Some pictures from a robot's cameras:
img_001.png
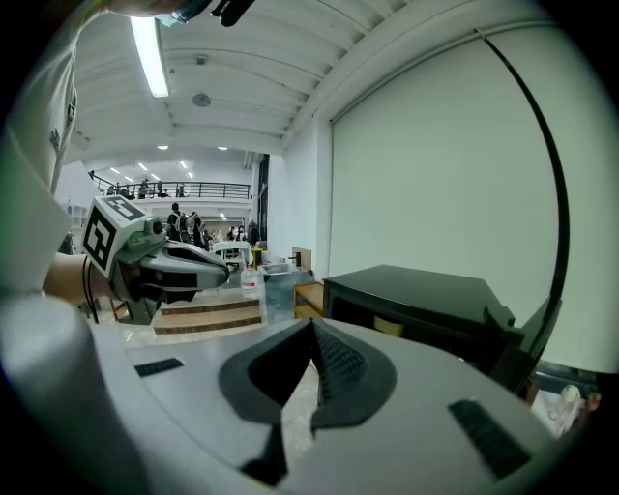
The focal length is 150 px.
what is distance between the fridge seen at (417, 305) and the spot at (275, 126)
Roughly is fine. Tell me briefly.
Somewhere around 2.9 m.
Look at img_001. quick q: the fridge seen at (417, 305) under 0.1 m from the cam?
Nope.
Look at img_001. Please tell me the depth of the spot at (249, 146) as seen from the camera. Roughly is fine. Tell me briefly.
Depth: 2.1 m.
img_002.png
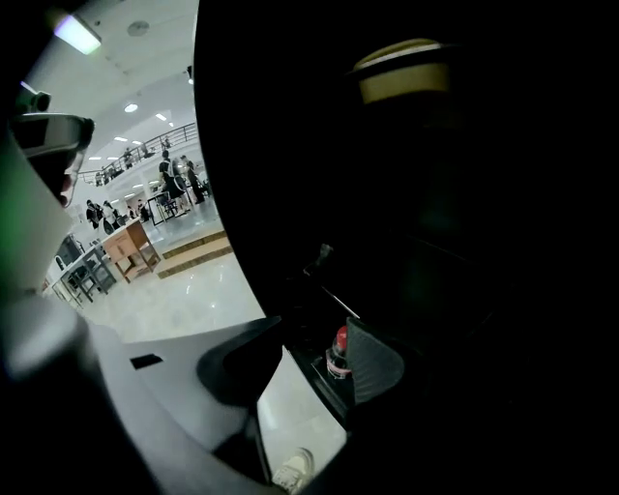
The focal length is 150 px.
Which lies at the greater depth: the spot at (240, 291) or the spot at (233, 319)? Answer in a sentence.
The spot at (240, 291) is the more distant one.
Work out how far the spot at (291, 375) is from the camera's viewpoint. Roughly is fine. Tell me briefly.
0.6 m from the camera.
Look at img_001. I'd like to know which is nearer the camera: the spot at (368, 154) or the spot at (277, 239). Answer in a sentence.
The nearer one is the spot at (368, 154).
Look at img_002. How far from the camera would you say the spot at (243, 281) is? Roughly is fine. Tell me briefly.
1.2 m or so.
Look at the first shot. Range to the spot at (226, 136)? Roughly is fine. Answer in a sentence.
It's roughly 1.9 m from the lens.
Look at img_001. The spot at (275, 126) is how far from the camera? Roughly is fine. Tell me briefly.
2.0 m from the camera.
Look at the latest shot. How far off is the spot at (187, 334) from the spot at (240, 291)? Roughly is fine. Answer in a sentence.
My estimate is 0.5 m.
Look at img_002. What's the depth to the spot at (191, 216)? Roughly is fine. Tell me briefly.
3.0 m.
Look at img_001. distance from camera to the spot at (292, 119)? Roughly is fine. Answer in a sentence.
Its depth is about 1.8 m.
